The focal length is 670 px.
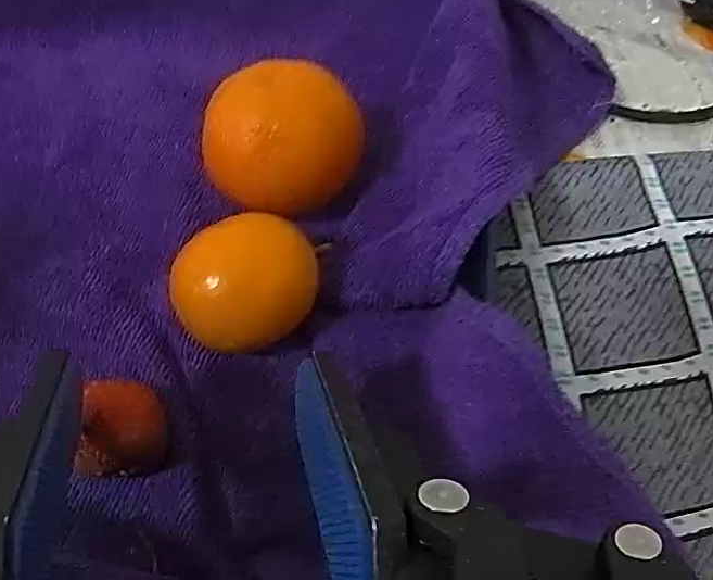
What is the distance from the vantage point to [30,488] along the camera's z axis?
0.240 feet

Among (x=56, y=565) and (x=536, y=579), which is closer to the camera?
(x=536, y=579)

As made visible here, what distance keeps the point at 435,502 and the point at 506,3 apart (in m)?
0.18

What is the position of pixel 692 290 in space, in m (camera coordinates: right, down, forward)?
(0.092, 0.003, 0.166)

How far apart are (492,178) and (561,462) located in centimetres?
6.4

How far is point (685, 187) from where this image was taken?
0.18 metres

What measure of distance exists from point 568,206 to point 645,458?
75mm

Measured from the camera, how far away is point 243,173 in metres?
0.16

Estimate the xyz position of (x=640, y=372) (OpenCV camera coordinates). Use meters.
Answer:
(0.072, 0.022, 0.156)

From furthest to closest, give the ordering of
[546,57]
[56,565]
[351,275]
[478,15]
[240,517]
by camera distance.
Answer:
[546,57]
[478,15]
[351,275]
[240,517]
[56,565]

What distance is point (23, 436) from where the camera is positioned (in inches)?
3.16

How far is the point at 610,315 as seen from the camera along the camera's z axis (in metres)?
0.17

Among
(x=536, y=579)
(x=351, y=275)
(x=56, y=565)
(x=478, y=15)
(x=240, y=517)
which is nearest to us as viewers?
(x=536, y=579)

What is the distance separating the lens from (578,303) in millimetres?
168

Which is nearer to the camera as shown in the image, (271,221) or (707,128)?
(271,221)

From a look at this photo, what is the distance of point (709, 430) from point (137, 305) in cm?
14.6

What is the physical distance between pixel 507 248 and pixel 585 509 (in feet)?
0.28

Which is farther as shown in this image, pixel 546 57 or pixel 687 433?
pixel 546 57

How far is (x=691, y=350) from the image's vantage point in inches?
6.22

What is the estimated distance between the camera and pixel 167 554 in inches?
4.97

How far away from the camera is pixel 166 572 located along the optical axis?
124mm

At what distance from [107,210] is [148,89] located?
0.05 meters

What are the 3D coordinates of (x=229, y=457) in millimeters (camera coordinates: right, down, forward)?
(-26, 36, 140)
